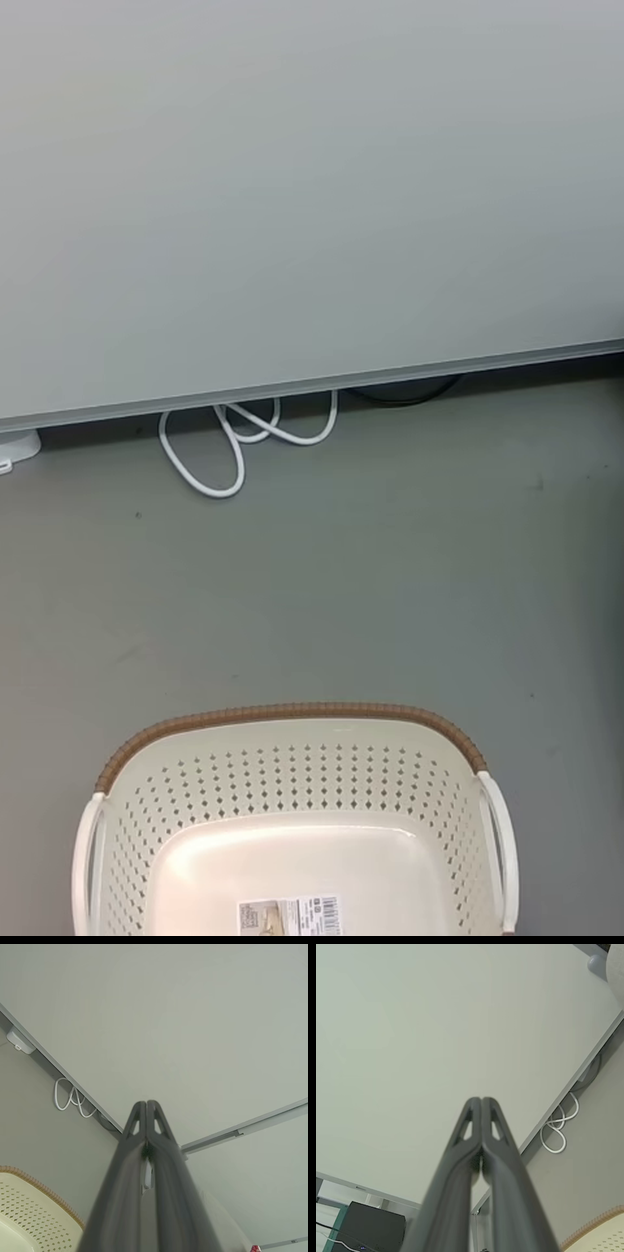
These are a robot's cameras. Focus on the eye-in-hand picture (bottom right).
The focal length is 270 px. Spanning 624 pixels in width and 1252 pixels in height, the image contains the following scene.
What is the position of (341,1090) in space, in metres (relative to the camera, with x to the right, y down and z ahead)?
(-0.366, -0.021, 0.778)

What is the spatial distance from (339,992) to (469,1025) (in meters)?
0.327

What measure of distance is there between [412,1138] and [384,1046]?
310mm

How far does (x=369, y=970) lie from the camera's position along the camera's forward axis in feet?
2.065

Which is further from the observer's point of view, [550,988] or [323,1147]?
[323,1147]

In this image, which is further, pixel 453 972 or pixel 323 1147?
pixel 323 1147

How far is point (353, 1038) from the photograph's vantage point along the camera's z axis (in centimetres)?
70.6

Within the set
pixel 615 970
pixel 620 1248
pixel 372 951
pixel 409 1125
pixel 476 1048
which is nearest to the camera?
pixel 615 970

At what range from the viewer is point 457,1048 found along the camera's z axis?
732 millimetres

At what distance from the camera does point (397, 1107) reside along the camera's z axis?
81.3 cm

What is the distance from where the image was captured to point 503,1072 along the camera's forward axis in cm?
77.0

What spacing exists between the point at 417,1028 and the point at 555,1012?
367 mm

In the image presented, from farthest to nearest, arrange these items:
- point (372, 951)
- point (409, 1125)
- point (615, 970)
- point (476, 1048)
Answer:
point (409, 1125) → point (476, 1048) → point (372, 951) → point (615, 970)

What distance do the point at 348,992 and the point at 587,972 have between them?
1.959ft

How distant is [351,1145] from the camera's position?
874 millimetres

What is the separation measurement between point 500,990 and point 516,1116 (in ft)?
1.263

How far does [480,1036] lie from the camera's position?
28.24 inches

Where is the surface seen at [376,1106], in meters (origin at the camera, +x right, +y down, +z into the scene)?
(-0.276, 0.025, 0.808)

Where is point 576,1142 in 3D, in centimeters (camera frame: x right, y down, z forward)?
(32.0, 13.3, 78.5)

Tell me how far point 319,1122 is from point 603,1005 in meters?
0.886

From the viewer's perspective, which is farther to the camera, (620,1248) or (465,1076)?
(465,1076)

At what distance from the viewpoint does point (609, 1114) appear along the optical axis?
0.708 m

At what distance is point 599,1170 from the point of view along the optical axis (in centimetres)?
66.5
